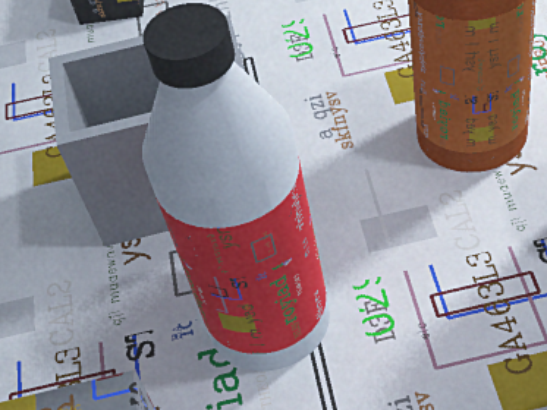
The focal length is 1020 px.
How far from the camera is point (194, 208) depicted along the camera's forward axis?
0.388m

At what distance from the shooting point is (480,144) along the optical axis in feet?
1.696

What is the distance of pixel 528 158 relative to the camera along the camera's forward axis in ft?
1.749

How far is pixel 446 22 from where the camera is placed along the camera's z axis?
1.522 feet

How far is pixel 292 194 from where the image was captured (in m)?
0.403

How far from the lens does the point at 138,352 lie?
1.613ft

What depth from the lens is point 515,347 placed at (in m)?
0.459
